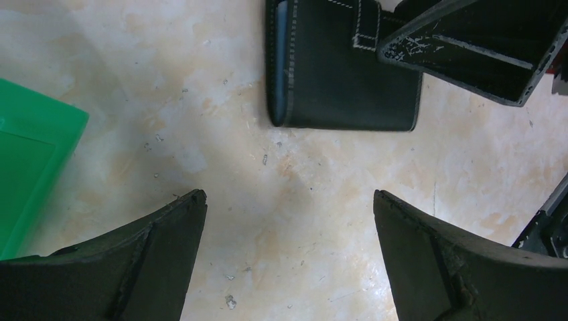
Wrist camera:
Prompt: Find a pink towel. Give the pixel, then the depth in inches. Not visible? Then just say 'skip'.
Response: skip

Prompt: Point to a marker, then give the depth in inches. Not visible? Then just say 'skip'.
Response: skip

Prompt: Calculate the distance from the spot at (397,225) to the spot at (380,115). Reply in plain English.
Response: Best guess: 4 inches.

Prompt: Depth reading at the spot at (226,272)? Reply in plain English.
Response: It's about 7 inches away.

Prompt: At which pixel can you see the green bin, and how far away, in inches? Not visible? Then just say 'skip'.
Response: (27,154), 4 inches

